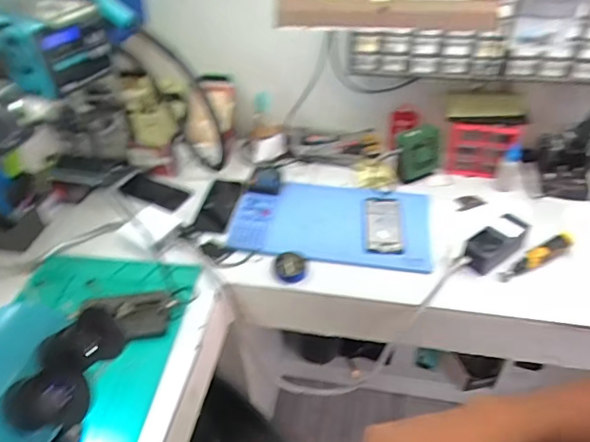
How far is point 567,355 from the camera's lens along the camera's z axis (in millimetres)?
790

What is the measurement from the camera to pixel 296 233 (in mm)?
897

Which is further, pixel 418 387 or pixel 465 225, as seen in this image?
pixel 418 387

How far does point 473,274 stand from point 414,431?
498 mm

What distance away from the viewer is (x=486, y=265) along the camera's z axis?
819 millimetres

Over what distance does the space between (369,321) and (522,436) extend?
46.2cm

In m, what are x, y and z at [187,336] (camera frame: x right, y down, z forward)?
(-0.175, 0.188, 0.767)

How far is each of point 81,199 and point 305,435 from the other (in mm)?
887

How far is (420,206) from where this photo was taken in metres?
0.96

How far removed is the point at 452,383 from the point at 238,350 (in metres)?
0.74

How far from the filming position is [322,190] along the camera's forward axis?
39.51 inches

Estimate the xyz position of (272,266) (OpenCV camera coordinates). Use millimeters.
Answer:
(-40, 80, 829)

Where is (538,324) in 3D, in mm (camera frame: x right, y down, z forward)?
(389, 166, 754)

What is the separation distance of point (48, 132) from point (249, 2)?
0.56 metres

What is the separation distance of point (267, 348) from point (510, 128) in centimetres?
92.3

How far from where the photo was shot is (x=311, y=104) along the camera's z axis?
1033mm

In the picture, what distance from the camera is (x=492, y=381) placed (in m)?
1.34

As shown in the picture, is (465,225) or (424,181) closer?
(465,225)

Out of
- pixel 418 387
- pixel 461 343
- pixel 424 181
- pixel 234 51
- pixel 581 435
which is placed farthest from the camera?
pixel 418 387

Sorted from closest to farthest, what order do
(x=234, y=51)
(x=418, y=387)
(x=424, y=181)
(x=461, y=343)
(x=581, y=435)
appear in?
(x=581, y=435) → (x=461, y=343) → (x=234, y=51) → (x=424, y=181) → (x=418, y=387)

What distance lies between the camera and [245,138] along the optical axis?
1.04 metres

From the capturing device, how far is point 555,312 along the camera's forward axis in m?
0.75

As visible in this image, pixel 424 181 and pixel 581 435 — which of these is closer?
pixel 581 435
